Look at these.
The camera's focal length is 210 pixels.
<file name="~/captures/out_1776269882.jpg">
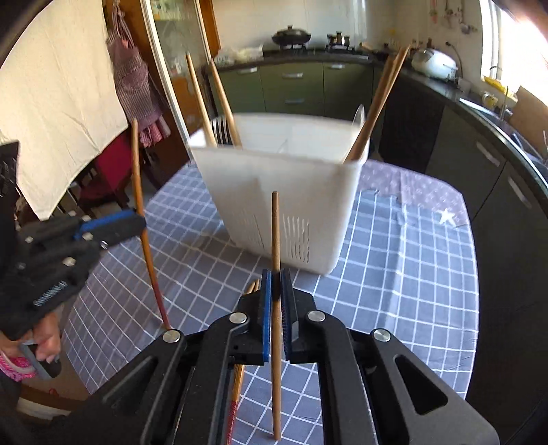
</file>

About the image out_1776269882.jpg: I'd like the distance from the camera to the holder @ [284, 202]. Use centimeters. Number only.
16.7
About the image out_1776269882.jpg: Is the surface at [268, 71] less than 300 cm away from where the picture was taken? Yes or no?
Yes.
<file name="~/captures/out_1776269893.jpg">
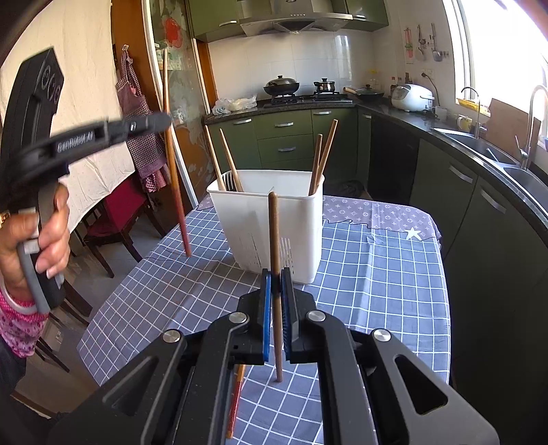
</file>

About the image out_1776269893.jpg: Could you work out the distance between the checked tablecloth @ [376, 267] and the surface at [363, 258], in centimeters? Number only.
2.9
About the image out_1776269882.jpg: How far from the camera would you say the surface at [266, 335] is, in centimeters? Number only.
7.6
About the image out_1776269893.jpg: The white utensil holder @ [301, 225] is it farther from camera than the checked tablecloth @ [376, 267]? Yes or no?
No.
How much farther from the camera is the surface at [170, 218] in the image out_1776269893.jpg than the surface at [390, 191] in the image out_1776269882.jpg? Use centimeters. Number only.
126.4
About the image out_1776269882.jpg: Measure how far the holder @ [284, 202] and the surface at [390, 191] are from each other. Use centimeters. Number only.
23.6
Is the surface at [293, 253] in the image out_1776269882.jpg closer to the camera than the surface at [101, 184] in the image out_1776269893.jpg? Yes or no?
Yes.
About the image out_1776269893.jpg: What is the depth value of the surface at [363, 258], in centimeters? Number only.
33.3
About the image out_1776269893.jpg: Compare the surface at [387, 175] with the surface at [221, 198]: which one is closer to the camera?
surface at [221, 198]
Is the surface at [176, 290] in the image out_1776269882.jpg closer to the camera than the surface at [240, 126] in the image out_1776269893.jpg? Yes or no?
Yes.
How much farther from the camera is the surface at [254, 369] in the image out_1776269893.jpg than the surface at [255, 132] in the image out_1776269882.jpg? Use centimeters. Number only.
2.9
